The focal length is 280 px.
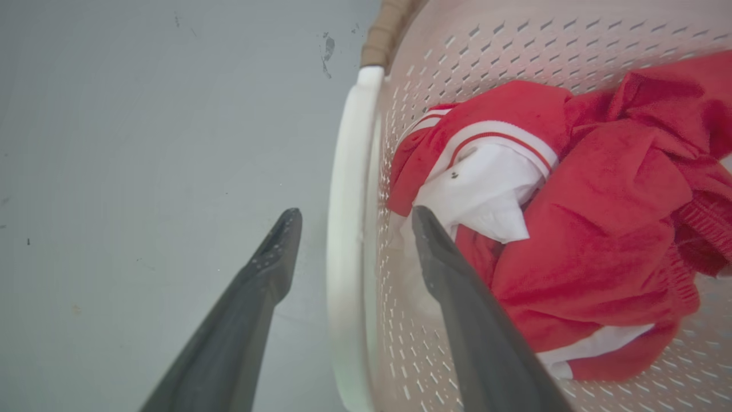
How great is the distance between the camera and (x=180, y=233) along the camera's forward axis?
20.7 centimetres

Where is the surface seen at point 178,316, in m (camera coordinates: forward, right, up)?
(0.204, -0.137, -0.088)

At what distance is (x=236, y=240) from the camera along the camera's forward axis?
208mm

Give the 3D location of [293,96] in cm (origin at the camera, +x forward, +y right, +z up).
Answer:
(20.9, -5.3, 7.5)

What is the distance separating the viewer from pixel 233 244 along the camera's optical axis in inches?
8.17

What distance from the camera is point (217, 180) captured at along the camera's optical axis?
0.209 m

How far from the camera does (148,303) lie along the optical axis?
0.204m

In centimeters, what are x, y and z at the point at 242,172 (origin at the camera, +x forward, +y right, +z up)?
(20.9, -9.1, 1.8)

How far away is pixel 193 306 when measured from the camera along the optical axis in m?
0.204

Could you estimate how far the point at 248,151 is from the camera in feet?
0.687

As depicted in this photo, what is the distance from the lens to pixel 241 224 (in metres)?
0.208

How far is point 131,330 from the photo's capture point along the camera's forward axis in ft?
0.667
